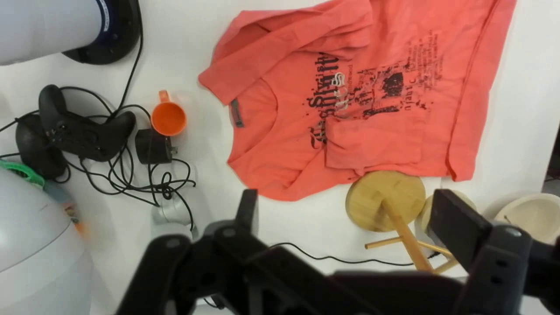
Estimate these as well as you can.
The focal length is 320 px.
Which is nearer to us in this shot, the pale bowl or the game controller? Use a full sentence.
Of the pale bowl and the game controller, the lower depth value goes to the game controller.
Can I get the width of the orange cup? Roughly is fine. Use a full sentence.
The width of the orange cup is 57mm.
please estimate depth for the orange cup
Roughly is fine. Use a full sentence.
In camera coordinates, the orange cup has a depth of 555mm.
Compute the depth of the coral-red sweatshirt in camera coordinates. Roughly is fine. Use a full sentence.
The range from the camera to the coral-red sweatshirt is 602mm.
